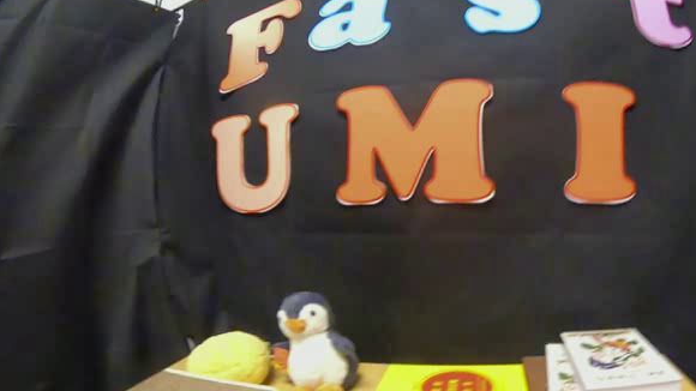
> I'd like the distance from the camera to pixel (300, 68). Use metres.
The camera sees pixel (300, 68) at a depth of 1.033 m.
> depth check: pixel (635, 301) vs pixel (213, 209), which is farther
From the camera's viewpoint, the farther of pixel (635, 301) and pixel (213, 209) is pixel (213, 209).
> Which one is less deep in the scene, pixel (597, 73) or pixel (339, 46)?
Between pixel (597, 73) and pixel (339, 46), the lens is nearest to pixel (597, 73).
> what is distance of pixel (675, 52) to the camera
Use metres.
Along the camera's viewing axis, pixel (675, 52) is 0.637 m out.
> What's the camera depth reading for pixel (441, 290)? Use metres.
From the viewpoint of this photo, pixel (441, 290) is 0.834 m away.
